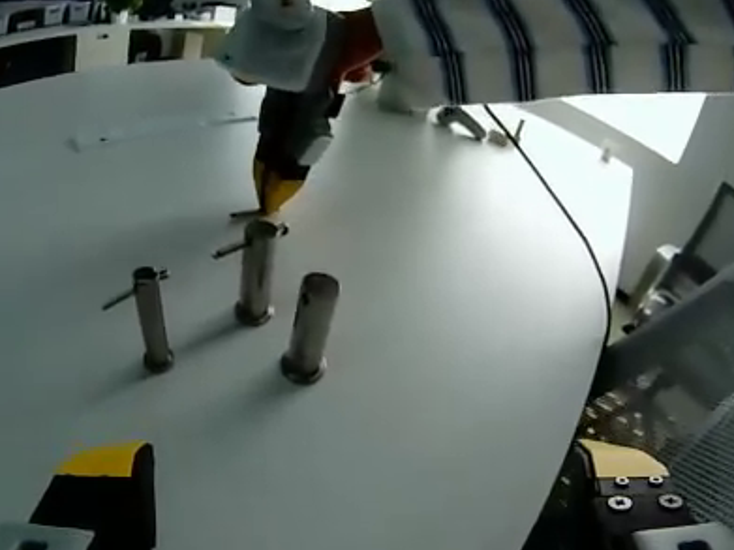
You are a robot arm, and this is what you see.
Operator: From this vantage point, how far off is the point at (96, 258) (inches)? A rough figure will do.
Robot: 10 in
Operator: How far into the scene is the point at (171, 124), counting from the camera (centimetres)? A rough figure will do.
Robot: 50 cm
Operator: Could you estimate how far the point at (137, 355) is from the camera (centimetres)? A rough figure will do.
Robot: 20 cm
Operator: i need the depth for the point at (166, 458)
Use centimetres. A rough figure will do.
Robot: 16 cm
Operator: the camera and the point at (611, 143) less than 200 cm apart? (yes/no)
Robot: yes
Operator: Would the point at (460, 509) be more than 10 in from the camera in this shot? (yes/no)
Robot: no
